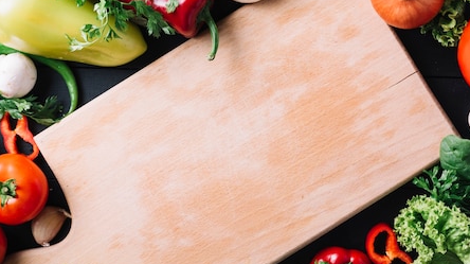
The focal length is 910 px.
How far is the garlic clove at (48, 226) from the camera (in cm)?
83.0
